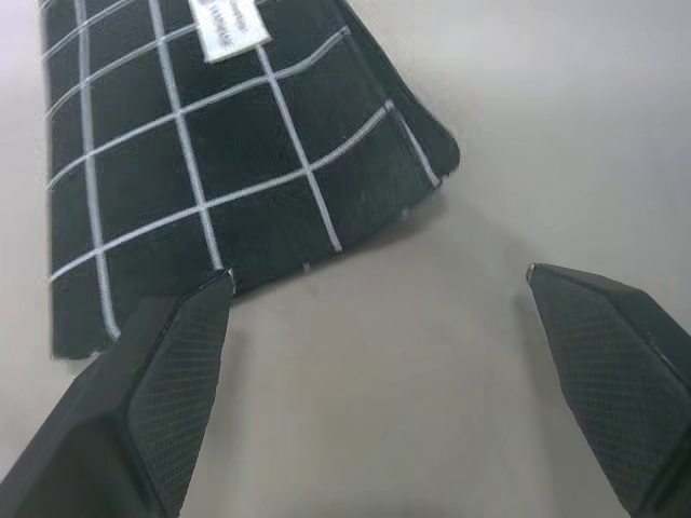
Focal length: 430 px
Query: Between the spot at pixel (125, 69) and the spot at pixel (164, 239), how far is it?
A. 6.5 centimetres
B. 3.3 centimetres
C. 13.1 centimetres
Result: A
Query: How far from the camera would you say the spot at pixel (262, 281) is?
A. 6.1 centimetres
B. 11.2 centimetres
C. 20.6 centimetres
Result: B
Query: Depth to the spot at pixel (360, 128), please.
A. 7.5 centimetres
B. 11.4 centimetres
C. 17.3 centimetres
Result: B
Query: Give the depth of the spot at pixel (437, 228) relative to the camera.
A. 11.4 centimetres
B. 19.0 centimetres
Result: A
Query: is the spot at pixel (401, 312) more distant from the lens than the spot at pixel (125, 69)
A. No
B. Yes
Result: A
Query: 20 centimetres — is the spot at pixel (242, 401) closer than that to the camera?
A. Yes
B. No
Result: A
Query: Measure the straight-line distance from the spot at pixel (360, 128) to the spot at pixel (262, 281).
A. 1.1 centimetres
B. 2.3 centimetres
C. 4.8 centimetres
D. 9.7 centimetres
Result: C
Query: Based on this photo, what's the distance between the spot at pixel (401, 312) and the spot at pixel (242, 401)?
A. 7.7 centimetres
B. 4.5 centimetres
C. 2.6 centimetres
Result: B
